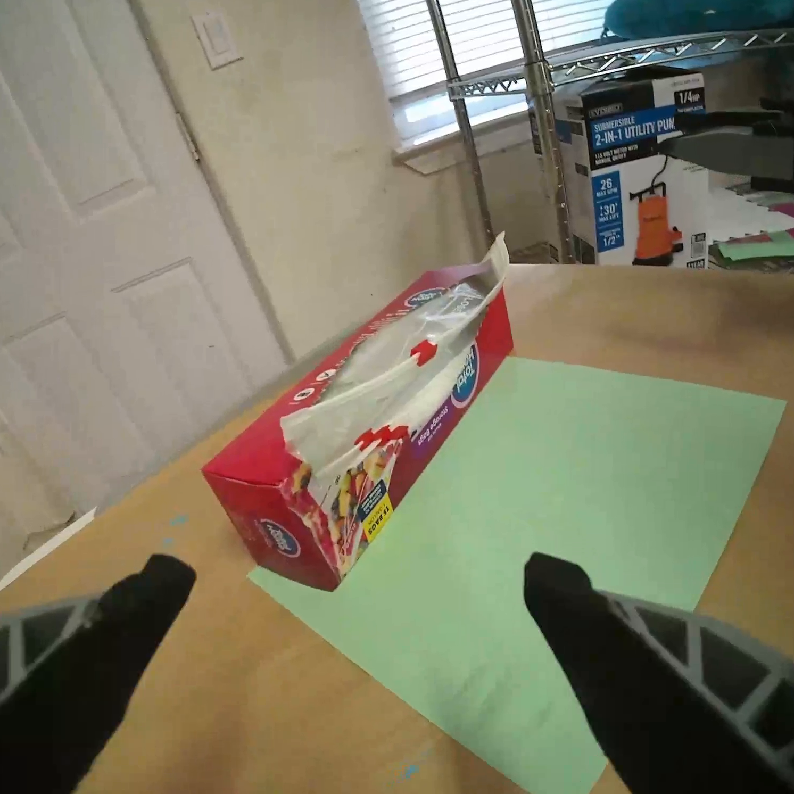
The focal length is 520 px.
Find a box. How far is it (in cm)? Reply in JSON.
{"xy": [309, 484], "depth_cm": 25.9}
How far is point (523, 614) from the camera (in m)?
0.237
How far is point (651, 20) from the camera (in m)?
0.809
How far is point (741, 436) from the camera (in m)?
0.280
